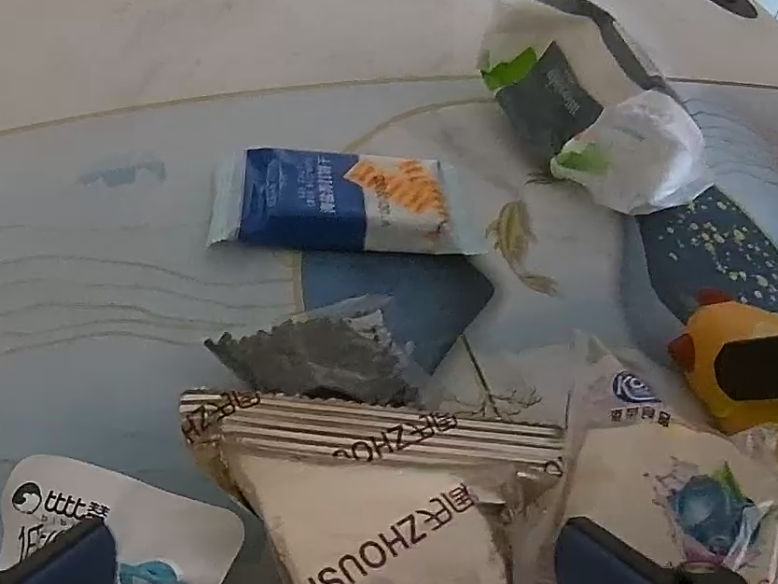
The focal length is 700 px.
how long is the blue biscuit packet
Give it in cm. No need to be exact. Number only.

10

